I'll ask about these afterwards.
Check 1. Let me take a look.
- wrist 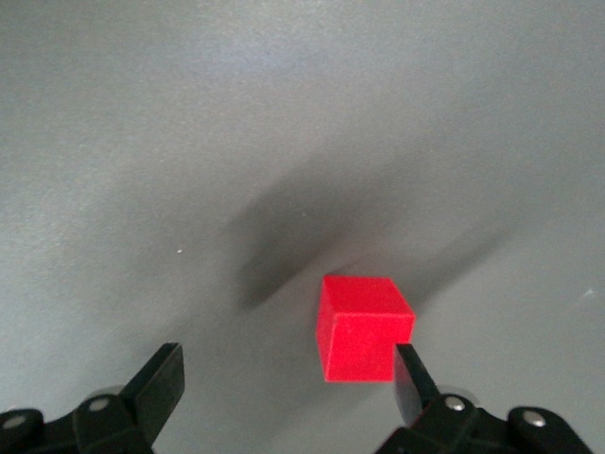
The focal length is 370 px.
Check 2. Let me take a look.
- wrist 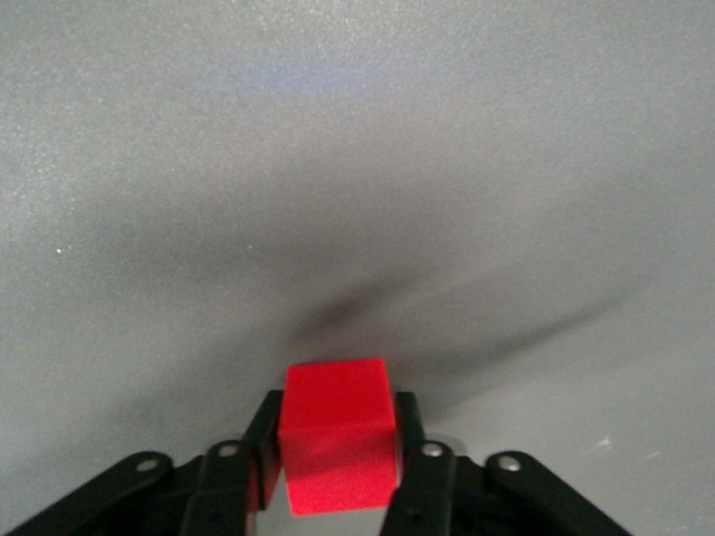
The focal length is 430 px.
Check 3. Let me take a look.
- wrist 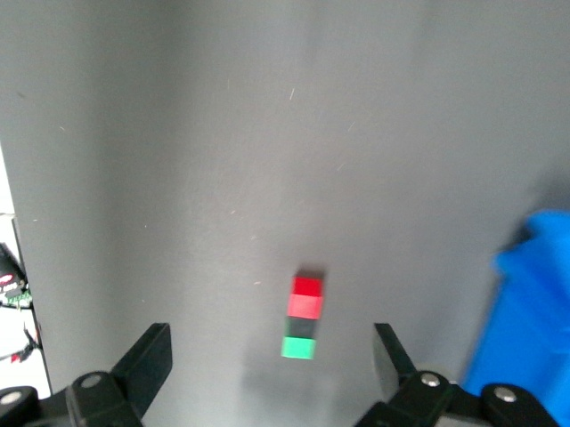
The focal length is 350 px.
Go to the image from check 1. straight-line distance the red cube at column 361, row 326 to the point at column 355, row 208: 5 centimeters
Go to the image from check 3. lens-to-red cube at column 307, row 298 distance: 40 centimeters
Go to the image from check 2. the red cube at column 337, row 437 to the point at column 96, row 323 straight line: 9 centimeters
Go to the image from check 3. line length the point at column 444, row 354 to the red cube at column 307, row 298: 23 centimeters
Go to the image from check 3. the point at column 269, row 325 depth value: 46 centimeters
